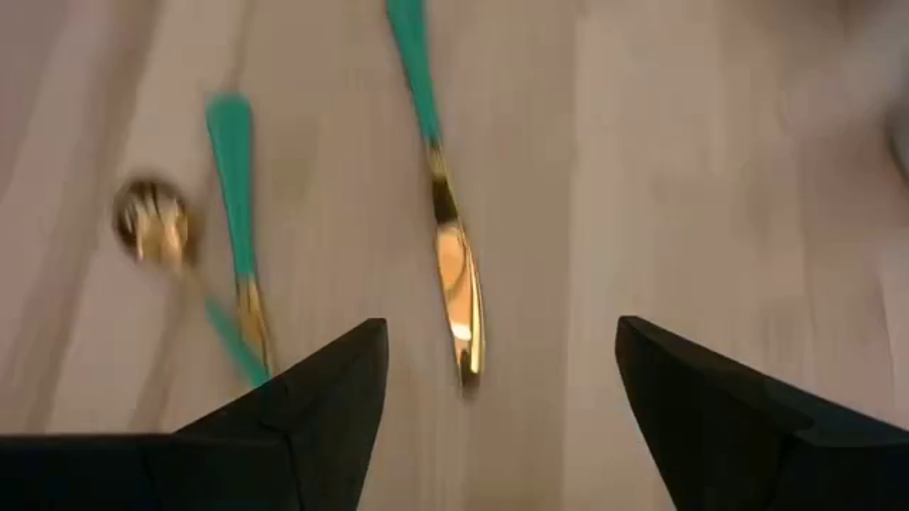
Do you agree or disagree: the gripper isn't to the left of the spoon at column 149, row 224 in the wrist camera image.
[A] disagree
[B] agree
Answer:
B
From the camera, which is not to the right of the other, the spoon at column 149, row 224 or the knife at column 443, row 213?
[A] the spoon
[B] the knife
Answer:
A
